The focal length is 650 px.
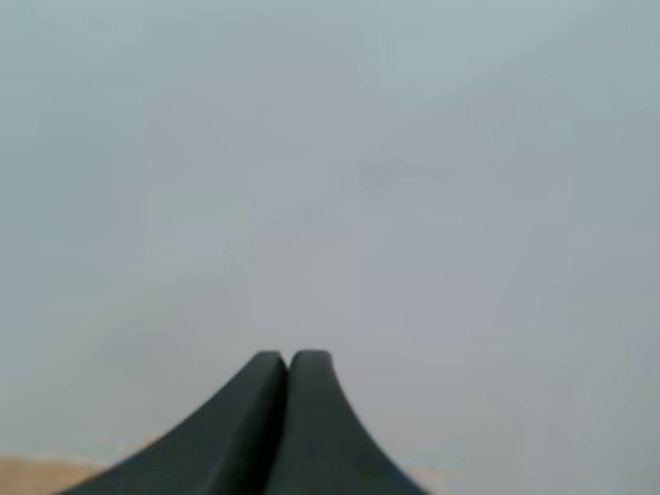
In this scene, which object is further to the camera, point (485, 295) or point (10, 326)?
point (10, 326)

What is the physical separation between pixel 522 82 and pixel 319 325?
18.9cm

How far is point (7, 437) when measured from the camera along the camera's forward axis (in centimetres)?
44.4

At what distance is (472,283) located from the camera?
0.371m

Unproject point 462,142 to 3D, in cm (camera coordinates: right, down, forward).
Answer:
(6.7, -5.3, 32.1)

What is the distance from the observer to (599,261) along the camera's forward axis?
0.350 meters

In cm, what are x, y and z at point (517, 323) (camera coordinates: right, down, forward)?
(11.1, 4.5, 38.2)

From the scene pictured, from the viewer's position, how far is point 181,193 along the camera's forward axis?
0.362m

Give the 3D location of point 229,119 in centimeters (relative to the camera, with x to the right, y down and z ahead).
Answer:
(-5.1, -6.6, 33.3)

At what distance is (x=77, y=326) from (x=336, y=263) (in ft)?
0.593

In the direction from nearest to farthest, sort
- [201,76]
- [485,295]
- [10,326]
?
[201,76] → [485,295] → [10,326]

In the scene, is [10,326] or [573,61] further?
[10,326]

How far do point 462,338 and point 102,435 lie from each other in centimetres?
24.1

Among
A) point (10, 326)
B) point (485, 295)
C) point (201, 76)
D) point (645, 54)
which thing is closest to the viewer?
point (645, 54)

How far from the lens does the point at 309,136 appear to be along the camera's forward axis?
0.332m

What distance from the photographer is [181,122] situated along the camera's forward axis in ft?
1.108

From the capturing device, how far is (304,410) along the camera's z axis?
90 mm

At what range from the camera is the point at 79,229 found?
38.6cm

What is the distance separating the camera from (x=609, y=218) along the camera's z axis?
1.091 ft

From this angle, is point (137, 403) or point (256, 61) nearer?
point (256, 61)

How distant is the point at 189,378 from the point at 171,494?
38.5 centimetres

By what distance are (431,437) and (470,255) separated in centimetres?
12.2

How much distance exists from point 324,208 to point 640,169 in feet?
0.540
